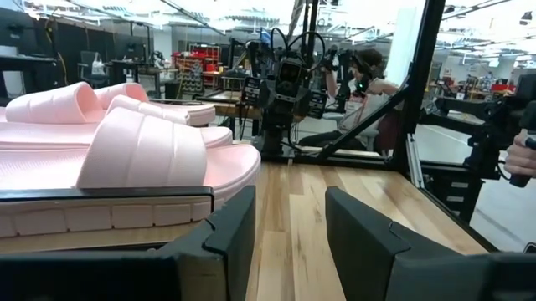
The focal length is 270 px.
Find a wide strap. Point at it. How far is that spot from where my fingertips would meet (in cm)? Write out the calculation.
Where the fingertips would meet: at (294, 200), depth: about 11.0 cm
Wide strap: at (147, 150), depth: about 16.9 cm
Ahead = object depth - fingertip depth = 16.9 - 11.0 = 5.9 cm
Right of the fingertips: about -8.6 cm
Down from the fingertips: about -2.0 cm
Total distance = sqrt(ahead^2 + right^2 + down^2) = sqrt(5.9^2 + (-8.6)^2 + (-2.0)^2) = 10.6 cm
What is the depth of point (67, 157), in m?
0.215
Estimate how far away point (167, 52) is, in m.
4.867
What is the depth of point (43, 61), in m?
3.647
